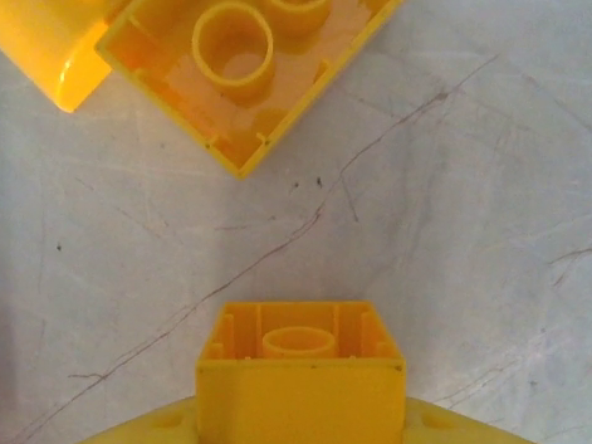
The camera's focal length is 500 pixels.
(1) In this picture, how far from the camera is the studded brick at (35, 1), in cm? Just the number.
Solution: 8.2
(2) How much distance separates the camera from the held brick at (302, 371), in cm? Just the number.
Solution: 7.0
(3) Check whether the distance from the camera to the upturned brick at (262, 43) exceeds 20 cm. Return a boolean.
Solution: false
